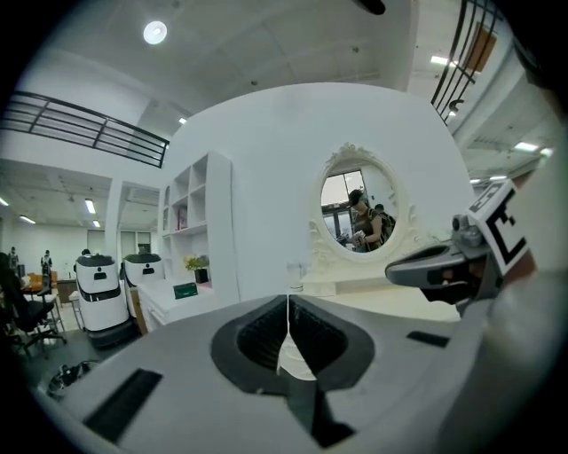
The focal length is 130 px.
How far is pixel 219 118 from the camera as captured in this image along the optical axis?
141.7cm

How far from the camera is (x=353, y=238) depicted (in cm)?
73.0

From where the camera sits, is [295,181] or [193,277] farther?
[193,277]

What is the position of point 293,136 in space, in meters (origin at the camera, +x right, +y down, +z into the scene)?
(0.072, -0.712, 0.928)

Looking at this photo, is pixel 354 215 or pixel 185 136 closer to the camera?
pixel 354 215

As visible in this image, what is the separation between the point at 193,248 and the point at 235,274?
71.7cm

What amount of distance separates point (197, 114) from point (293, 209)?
274.1cm

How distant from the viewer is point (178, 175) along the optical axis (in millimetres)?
1187

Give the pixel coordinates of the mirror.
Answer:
(359, 214)

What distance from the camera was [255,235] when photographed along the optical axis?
1.02 metres

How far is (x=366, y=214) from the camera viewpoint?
0.71m

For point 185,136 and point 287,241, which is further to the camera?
point 185,136

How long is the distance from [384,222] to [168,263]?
6.688 feet

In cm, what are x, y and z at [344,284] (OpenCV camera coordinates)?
(32.2, 30.1, 64.4)

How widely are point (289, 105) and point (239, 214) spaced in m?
1.10

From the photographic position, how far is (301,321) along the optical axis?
0.271ft

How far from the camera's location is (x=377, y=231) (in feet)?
2.22

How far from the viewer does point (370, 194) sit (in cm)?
70.3
